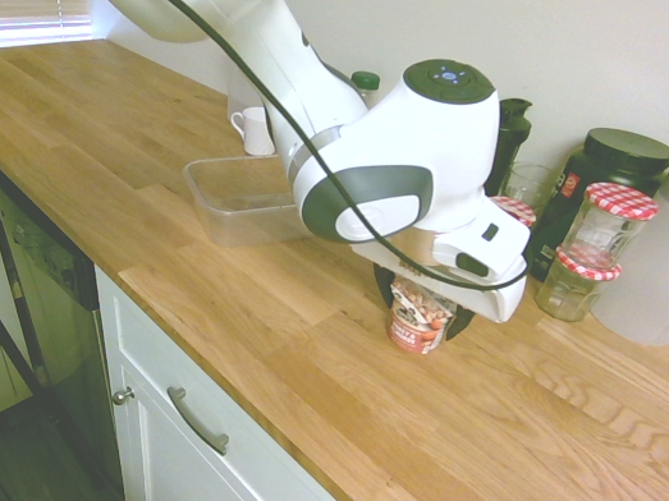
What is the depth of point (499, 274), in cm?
45.1
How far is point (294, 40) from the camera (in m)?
0.41
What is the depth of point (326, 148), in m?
0.40
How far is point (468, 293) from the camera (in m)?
0.52
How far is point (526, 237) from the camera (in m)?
0.47
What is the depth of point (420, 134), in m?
0.38
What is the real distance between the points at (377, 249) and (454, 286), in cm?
9.4
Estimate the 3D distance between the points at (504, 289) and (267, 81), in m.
0.29
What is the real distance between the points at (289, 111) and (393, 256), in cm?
20.6
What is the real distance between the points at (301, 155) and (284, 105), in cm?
6.7
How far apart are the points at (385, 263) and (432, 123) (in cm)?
23.4
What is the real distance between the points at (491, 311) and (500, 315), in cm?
1.0
